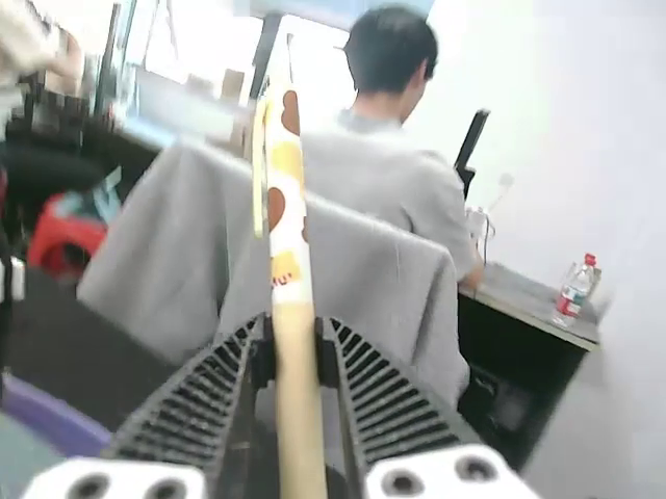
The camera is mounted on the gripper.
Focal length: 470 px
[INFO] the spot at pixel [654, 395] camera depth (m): 1.22
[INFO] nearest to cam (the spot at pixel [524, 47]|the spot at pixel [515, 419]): spot at pixel [515, 419]
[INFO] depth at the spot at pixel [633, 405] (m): 1.26
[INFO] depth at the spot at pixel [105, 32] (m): 2.45
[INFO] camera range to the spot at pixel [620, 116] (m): 1.64
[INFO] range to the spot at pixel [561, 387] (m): 1.33
